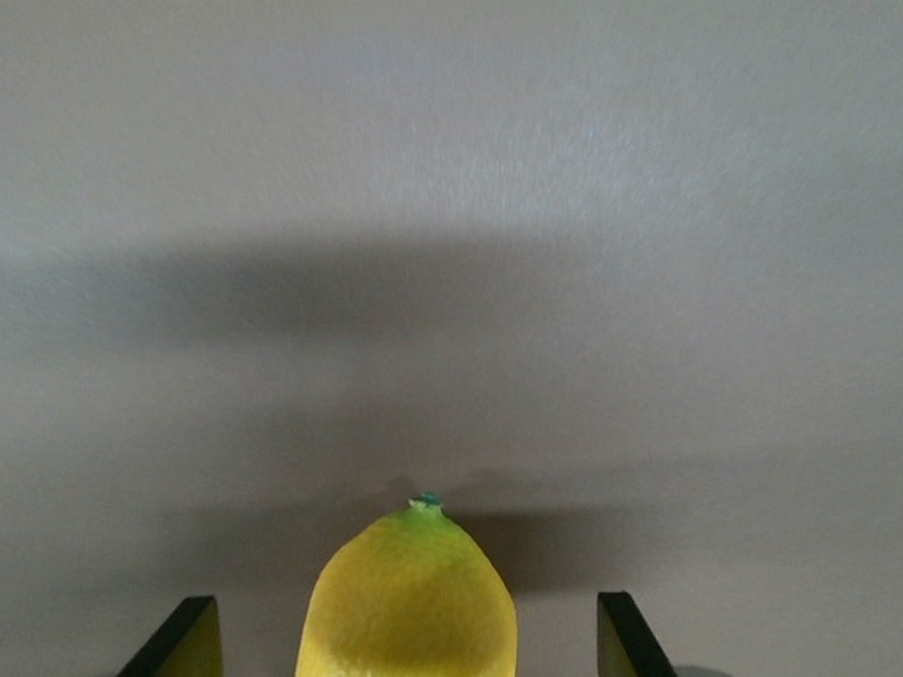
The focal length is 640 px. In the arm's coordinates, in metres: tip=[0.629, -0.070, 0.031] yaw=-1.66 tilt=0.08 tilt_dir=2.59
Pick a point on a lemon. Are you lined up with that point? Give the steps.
Lemon: pixel (410, 647)
Where the gripper would land: (410, 603)
Offset right in the image ≈ 0.003 m
Offset up in the image ≈ 0.002 m
Image right, in the arm's axes = (cos(yaw), sin(yaw)) = (cos(-1.66), sin(-1.66)) = (-0.089, -0.996)
Image up, in the arm's axes = (-sin(yaw), cos(yaw)) = (0.996, -0.089)
Move = offset right × image right + offset up × image up = 0.003 × (-0.089, -0.996) + 0.002 × (0.996, -0.089) = (0.002, -0.003) m
New position = tip + move = (0.629, -0.070) + (0.002, -0.003) = (0.631, -0.073) m
Length of the move = √(0.002² + (-0.003)²) = 0.004 m
Lined up (within 0.02 m)? 0.004 < 0.02, so yes
